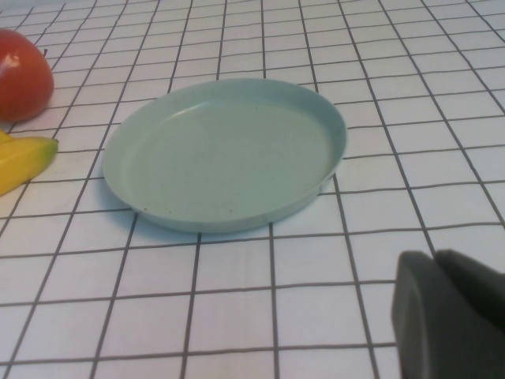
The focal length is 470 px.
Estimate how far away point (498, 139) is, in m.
0.37
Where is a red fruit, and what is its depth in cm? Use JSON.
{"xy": [27, 83], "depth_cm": 43.1}
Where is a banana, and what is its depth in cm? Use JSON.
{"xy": [27, 155], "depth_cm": 37.0}
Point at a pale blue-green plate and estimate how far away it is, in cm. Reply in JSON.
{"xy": [223, 155], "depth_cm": 37.8}
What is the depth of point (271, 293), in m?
0.28
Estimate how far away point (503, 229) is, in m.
0.30
